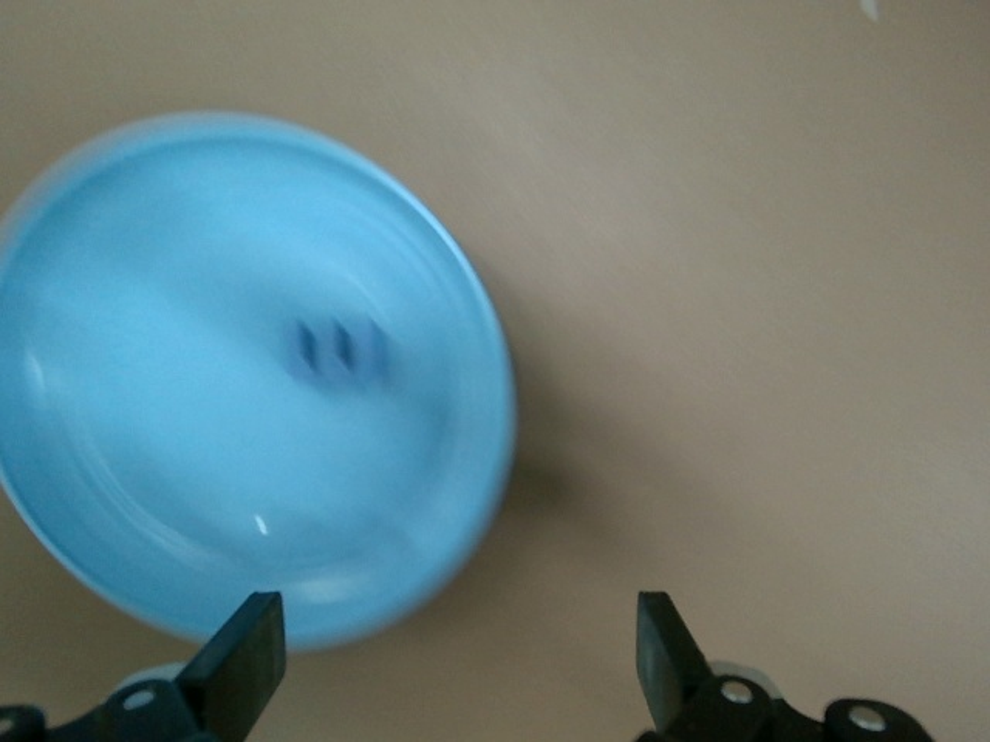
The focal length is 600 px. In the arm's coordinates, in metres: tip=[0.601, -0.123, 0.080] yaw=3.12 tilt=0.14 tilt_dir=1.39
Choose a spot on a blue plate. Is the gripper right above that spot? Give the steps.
Blue plate: pixel (256, 374)
Going straight down, the gripper lands at: (475, 505)
Error right in the picture ≈ -0.088 m
Error up in the picture ≈ 0.047 m
Picture right, in the arm's axes = (cos(yaw), sin(yaw)) = (cos(3.12), sin(3.12)) = (-1.000, 0.022)
Picture up, in the arm's axes = (-sin(yaw), cos(yaw)) = (-0.022, -1.000)
Move = error right · picture right + error up · picture up = -0.088 · (-1.000, 0.022) + 0.047 · (-0.022, -1.000) = (0.087, -0.049) m
Goal = tip + move = (0.601, -0.123) + (0.087, -0.049) = (0.688, -0.172) m
Distance to move = √(0.087² + (-0.049)²) = 0.100 m
Lined up (within 0.02 m)? 0.100 ≥ 0.02, so no
